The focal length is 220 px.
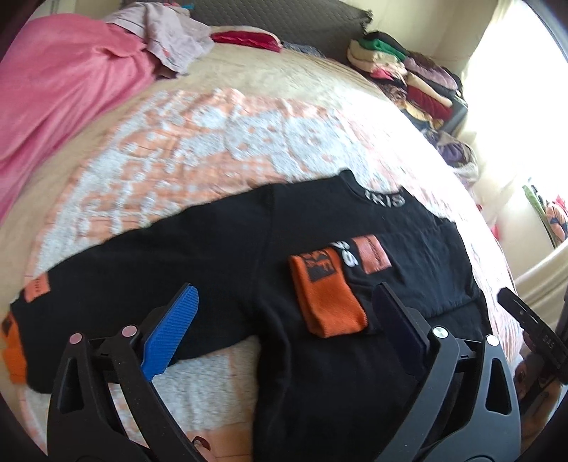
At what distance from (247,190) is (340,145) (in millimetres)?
250

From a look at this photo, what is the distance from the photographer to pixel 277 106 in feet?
1.480

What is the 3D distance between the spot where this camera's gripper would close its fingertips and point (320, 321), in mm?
70

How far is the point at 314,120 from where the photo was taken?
452 mm

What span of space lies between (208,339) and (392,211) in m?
0.303

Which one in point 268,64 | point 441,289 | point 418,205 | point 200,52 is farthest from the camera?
point 268,64

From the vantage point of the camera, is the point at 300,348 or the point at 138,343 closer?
the point at 138,343

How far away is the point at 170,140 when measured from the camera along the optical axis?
28.9 cm

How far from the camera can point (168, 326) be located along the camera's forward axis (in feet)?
0.251

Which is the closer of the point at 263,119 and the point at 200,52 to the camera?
the point at 263,119

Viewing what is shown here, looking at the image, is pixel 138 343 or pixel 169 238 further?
pixel 169 238

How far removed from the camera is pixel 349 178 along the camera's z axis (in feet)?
1.004

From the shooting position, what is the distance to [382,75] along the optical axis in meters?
1.188

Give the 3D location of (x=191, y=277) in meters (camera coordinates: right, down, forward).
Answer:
(-0.078, 0.043, 0.172)

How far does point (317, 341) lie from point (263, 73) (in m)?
0.788

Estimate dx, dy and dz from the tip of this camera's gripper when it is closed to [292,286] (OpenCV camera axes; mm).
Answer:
(9, 20, 66)

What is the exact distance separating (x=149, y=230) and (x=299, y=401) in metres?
0.202

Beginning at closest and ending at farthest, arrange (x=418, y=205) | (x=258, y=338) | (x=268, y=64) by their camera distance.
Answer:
(x=258, y=338) → (x=418, y=205) → (x=268, y=64)

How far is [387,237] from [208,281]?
22.9 centimetres

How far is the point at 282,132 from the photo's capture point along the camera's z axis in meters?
0.381

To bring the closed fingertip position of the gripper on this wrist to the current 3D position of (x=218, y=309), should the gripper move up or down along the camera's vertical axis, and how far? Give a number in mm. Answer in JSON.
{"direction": "down", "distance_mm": 29}

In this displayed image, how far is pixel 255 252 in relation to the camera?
0.204m

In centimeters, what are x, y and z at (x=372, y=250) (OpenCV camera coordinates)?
(10.8, 2.8, 24.8)

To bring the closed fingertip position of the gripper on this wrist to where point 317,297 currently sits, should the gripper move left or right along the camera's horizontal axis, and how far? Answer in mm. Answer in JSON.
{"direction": "right", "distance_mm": 32}

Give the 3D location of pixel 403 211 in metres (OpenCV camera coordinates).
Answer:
(0.197, -0.025, 0.323)

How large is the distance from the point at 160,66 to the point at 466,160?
183.7 cm

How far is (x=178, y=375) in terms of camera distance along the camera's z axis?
0.428 ft
